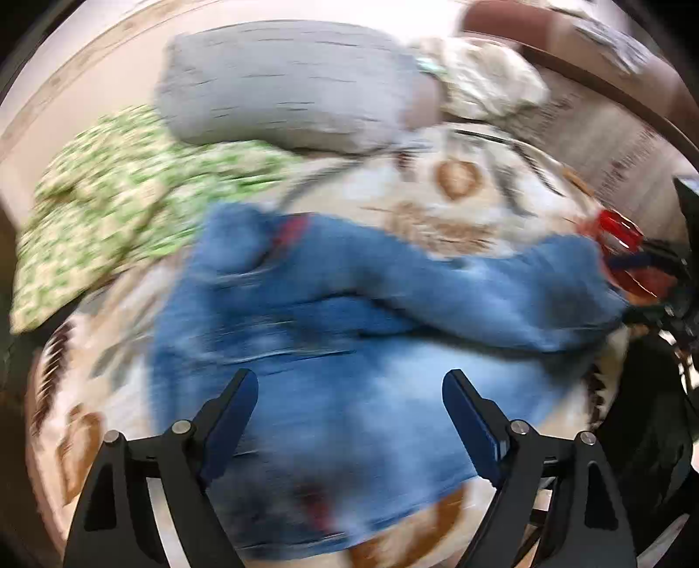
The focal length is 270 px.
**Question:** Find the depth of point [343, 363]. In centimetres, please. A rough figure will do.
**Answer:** 21

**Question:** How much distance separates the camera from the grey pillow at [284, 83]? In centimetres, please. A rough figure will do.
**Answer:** 37

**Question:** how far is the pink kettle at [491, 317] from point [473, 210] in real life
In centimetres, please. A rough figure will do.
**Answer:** Not visible.

